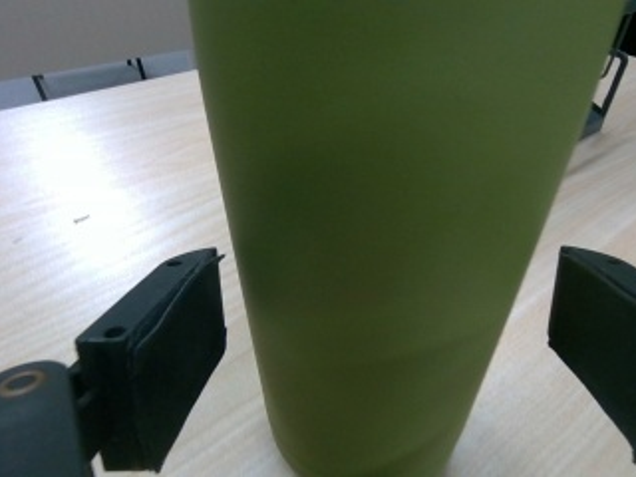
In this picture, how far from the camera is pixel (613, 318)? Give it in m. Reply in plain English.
Pixel (613, 318) appears at a camera distance of 0.074 meters.
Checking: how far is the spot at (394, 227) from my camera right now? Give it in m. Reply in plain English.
The spot at (394, 227) sits 0.071 meters from the camera.
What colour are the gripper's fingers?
The gripper's fingers are black.
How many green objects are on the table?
Just one.
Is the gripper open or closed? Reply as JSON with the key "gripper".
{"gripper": "open"}
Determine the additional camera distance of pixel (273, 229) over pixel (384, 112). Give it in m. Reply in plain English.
Pixel (273, 229) sits deeper in the scene than pixel (384, 112), by 0.021 meters.
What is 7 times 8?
7 times 8 is 56.
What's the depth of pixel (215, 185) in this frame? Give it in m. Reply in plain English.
The depth of pixel (215, 185) is 0.290 meters.
